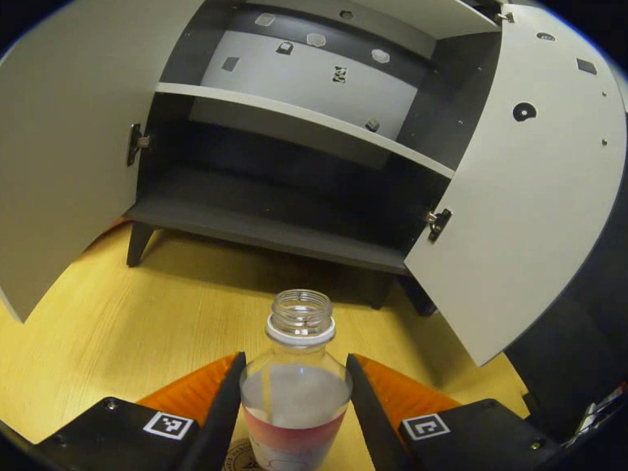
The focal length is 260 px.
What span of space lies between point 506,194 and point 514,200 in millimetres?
15

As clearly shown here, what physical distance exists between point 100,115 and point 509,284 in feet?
1.445

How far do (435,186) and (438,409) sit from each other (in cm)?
37.4

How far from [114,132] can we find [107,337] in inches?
10.89

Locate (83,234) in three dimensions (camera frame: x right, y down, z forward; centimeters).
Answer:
(-22.3, -0.5, 17.9)

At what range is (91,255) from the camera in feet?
1.065

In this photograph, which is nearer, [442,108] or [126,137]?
[126,137]

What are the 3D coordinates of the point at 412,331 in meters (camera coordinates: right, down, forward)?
(0.183, 0.196, 0.422)

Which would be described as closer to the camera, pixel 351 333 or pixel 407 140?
pixel 351 333

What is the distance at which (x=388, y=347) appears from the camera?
0.371m

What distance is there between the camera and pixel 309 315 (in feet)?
0.340

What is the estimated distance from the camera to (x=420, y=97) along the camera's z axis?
1.598ft

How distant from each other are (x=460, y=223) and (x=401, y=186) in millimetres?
190

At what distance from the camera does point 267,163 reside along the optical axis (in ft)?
1.740

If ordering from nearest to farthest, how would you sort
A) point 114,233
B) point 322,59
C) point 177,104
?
point 177,104, point 114,233, point 322,59

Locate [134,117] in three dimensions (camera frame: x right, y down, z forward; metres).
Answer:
(-0.191, -0.151, 0.205)

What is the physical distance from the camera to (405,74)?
1.565ft

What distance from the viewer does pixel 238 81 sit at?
1.472 ft

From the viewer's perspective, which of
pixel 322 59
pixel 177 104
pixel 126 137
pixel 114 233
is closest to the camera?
pixel 126 137

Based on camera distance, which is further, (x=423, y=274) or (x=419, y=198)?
(x=419, y=198)

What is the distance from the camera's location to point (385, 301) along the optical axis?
18.71 inches

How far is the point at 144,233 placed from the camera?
0.335 meters

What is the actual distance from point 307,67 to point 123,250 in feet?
1.820
